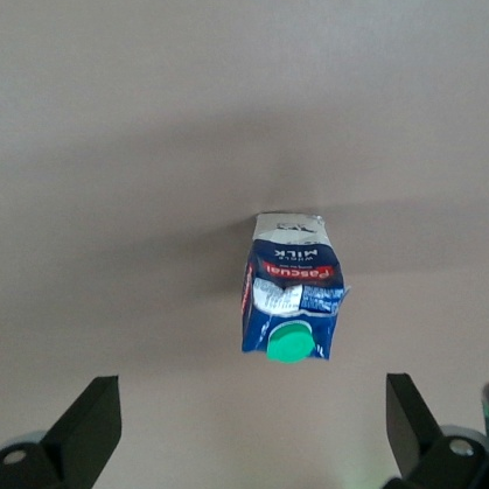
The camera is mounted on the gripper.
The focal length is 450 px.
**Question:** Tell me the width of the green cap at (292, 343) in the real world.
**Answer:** About 3.2 centimetres.

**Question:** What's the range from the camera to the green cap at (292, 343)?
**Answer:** About 32.0 centimetres.

